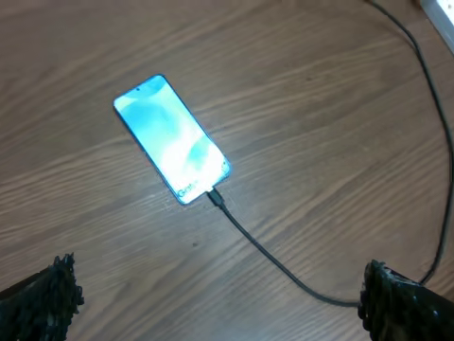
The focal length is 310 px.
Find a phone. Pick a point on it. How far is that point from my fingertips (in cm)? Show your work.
Where the fingertips would meet: pixel (218, 280), depth: about 9.5 cm
Phone: pixel (190, 162), depth: about 37.3 cm
Forward = object depth - fingertip depth = 37.3 - 9.5 = 27.8 cm
Right of the fingertips: about -3.7 cm
Down from the fingertips: about -4.4 cm
Straight-line distance = sqrt(forward^2 + right^2 + down^2) = sqrt(27.8^2 + (-3.7)^2 + (-4.4)^2) = 28.4 cm
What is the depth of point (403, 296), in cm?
7.6
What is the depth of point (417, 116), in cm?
43.6
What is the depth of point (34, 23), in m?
0.398
